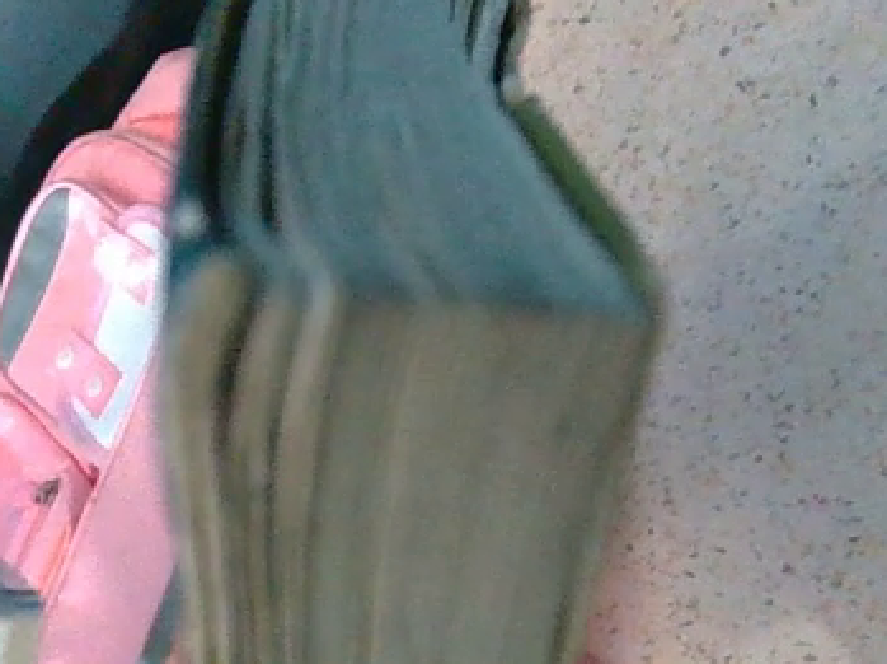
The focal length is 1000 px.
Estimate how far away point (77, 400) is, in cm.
48.2
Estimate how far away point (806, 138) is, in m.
0.29
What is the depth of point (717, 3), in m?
0.32
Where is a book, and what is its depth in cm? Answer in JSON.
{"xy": [410, 298], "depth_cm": 4.5}
